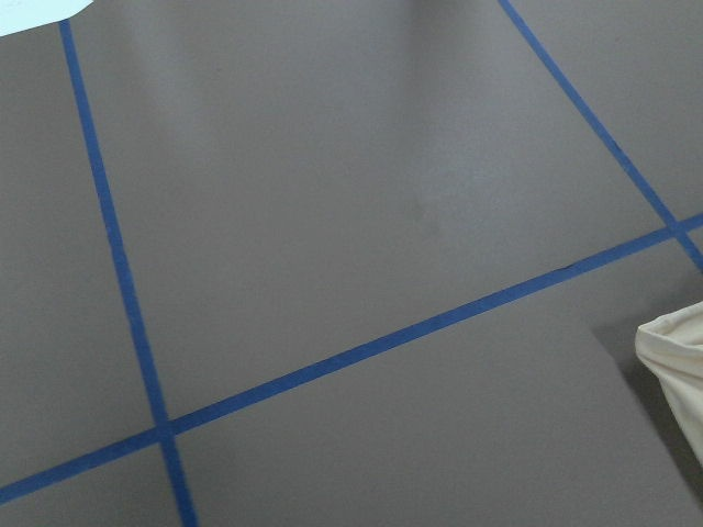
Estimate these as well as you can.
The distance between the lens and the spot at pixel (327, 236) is 38.7 centimeters.
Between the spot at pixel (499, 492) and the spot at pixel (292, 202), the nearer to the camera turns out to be the spot at pixel (499, 492).
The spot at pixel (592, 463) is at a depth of 32.1 centimeters.
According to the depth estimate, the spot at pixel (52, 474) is 32.1 centimeters from the camera.
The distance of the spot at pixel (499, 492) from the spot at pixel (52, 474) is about 28.0 centimeters.
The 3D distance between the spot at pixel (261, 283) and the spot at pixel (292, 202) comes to 7.1 centimeters.
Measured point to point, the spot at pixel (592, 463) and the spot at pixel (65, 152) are 45.7 centimeters apart.
